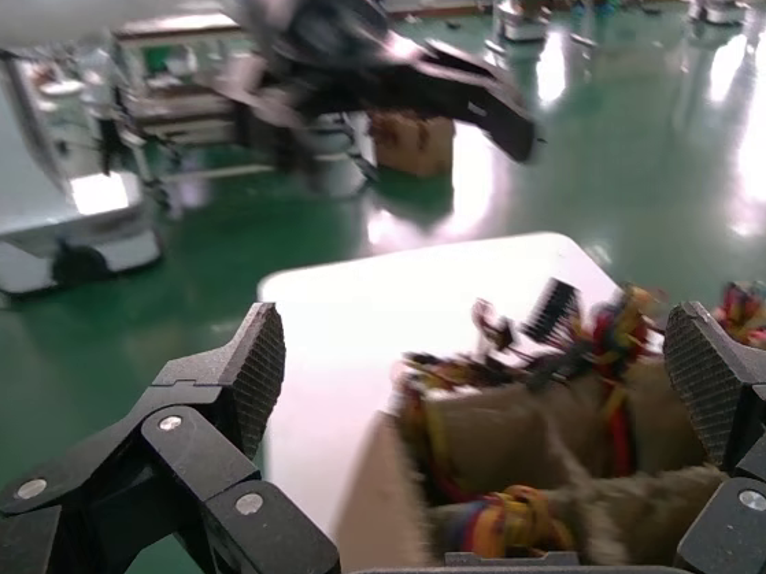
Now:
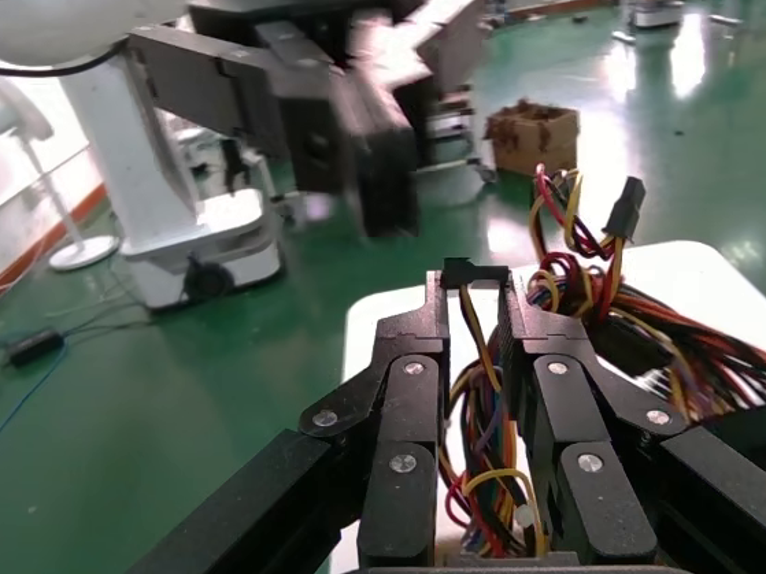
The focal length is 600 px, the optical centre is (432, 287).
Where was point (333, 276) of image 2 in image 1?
[212, 263]
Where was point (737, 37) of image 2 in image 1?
[593, 57]
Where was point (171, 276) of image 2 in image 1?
[36, 259]
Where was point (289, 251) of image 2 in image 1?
[166, 237]
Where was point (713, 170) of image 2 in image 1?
[571, 176]
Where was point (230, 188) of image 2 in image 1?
[106, 169]
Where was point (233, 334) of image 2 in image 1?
[107, 321]
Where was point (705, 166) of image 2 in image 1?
[564, 172]
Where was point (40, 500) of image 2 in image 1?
out of view
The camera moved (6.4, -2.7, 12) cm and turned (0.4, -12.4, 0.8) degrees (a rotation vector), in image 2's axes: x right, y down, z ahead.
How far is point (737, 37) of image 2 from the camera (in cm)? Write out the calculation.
Match in image 1: (593, 57)
Lens distortion: small
Corrected for the turn = (593, 57) rotated by (-0.4, 12.4, -0.8) degrees = (739, 39)
Disparity in x = 739 - 737 = 2 px, too small to triangulate
Estimated depth ≈ 484.0 cm
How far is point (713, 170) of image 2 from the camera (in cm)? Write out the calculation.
Match in image 1: (571, 176)
Lens distortion: small
Corrected for the turn = (571, 176) rotated by (-0.4, 12.4, -0.8) degrees = (715, 169)
Disparity in x = 715 - 713 = 2 px, too small to triangulate
Estimated depth ≈ 287.8 cm
